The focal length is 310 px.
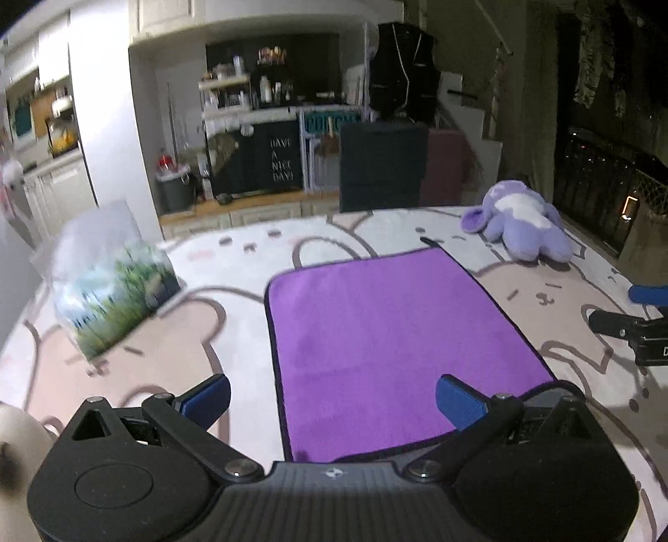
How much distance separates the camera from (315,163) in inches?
75.36

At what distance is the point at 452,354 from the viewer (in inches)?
12.68

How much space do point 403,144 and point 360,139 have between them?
0.626 ft

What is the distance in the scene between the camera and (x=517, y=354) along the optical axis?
1.038ft

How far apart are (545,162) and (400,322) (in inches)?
118.79

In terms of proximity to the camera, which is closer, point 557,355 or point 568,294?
point 557,355

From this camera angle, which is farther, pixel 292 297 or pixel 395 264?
pixel 395 264

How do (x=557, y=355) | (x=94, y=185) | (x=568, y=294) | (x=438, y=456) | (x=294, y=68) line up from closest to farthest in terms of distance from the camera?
(x=438, y=456) < (x=557, y=355) < (x=568, y=294) < (x=94, y=185) < (x=294, y=68)

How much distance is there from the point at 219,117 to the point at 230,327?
1857 millimetres

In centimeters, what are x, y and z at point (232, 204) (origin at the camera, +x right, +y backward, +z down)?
(-68.4, -198.1, -68.3)

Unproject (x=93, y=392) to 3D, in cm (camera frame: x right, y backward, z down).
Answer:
(-28.1, -27.6, 10.4)

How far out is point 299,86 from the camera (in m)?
1.858

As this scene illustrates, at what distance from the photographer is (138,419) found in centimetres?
8.4

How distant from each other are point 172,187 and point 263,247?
5.793 ft

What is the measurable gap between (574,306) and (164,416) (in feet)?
1.724

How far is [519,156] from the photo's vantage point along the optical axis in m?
2.509

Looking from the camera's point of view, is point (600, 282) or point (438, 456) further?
point (600, 282)

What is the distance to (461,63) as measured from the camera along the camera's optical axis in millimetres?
1573

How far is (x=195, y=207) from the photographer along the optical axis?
1.967 metres

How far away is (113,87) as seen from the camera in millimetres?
1177

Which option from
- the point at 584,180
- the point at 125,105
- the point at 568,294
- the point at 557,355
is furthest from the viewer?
the point at 584,180

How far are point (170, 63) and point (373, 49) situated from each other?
141.7 cm

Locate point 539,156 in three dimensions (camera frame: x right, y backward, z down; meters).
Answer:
(1.976, -2.251, -1.420)
